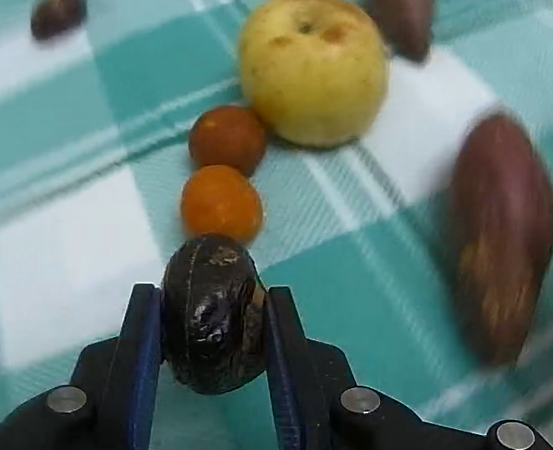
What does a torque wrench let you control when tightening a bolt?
How much turning force is applied
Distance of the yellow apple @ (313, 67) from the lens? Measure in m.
0.187m
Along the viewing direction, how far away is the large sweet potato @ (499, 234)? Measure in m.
0.155m
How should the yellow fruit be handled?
Grip it gently around its sides so that it doesn't bruise.
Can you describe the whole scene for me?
Several pieces of produce are spread out on a green and white checked cloth. There is a yellow apple-like fruit, two small orange round items and a long reddish-purple item on the right. A black gripper is in the foreground with a dark round item between its fingers.
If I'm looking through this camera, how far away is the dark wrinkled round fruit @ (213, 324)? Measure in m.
0.118m
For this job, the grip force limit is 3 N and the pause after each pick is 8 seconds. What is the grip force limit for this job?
The grip force limit is 3 N.
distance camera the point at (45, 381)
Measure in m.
0.174m
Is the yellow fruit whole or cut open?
It looks whole.
